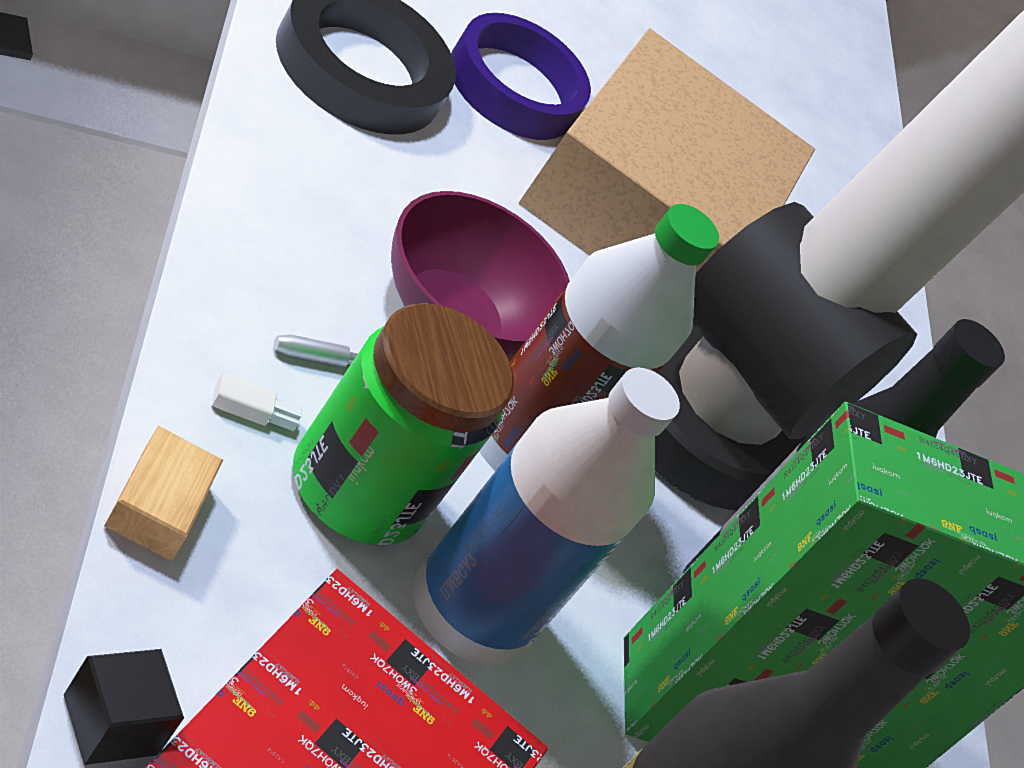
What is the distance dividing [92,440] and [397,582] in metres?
1.01

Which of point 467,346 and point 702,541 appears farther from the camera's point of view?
point 702,541

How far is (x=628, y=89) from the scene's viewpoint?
4.158 feet

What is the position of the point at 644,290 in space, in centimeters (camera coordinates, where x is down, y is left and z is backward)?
(-4.7, -6.7, -99.8)

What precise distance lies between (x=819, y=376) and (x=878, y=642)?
1.255ft

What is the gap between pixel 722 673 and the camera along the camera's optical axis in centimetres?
96.7

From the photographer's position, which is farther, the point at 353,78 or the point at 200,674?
the point at 353,78

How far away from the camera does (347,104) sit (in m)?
1.21

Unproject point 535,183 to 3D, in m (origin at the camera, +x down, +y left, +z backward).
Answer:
(-0.125, -0.015, -1.234)

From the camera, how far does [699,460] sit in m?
1.12

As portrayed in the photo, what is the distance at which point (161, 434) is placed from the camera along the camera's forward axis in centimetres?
95.7

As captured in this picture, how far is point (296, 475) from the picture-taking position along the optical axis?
3.284 ft

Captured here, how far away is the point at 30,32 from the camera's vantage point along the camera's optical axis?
2266mm

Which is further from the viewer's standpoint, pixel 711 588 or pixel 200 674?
pixel 711 588

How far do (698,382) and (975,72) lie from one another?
23.4 centimetres

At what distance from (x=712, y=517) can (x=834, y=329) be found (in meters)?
0.14

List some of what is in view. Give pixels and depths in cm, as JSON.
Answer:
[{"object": "jar", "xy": [403, 424], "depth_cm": 93.9}]

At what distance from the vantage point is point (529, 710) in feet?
3.24
